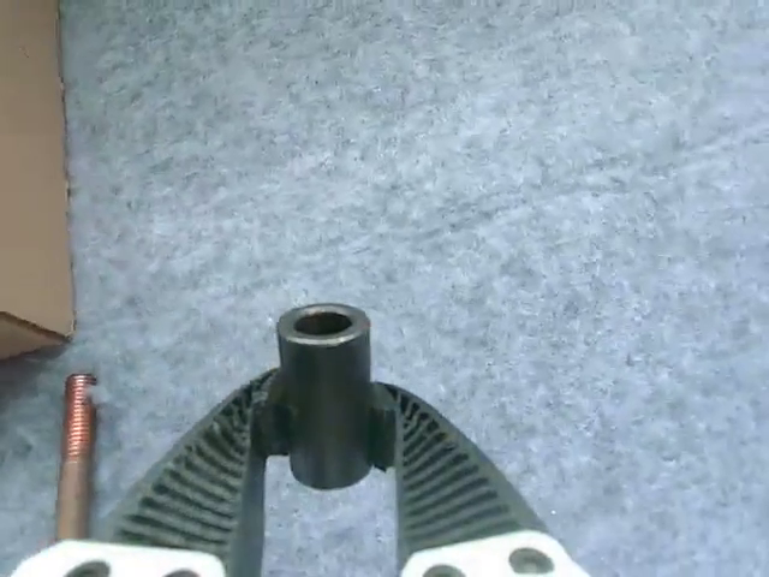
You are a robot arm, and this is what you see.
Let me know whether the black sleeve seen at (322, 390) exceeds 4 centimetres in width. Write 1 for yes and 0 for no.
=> 0
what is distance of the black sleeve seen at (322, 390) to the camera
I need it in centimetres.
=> 10.6 centimetres
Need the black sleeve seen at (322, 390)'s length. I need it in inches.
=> 1.5 inches
